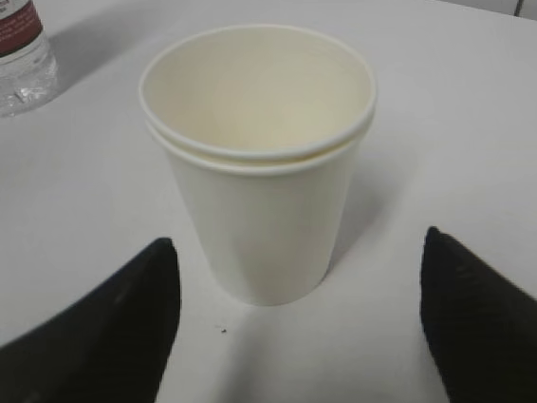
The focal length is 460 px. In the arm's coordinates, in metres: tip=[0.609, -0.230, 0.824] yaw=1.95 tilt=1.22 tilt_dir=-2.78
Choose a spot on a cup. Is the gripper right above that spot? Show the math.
Cup: at (261, 158)
Where the gripper would land: (291, 371)
Gap right in the picture ≈ -0.012 m
Gap up in the picture ≈ 0.021 m
Picture right, in the arm's axes = (cos(yaw), sin(yaw)) = (cos(1.95), sin(1.95)) = (-0.370, 0.929)
Picture up, in the arm's axes = (-sin(yaw), cos(yaw)) = (-0.929, -0.370)
Move = gap right × picture right + gap up × picture up = -0.012 × (-0.370, 0.929) + 0.021 × (-0.929, -0.370) = (-0.015, -0.019) m
Target = tip + move = (0.609, -0.230) + (-0.015, -0.019) = (0.594, -0.249) m
Distance to move = √((-0.015)² + (-0.019)²) = 0.024 m
Lined up (within 0.02 m)? 0.024 ≥ 0.02, so no
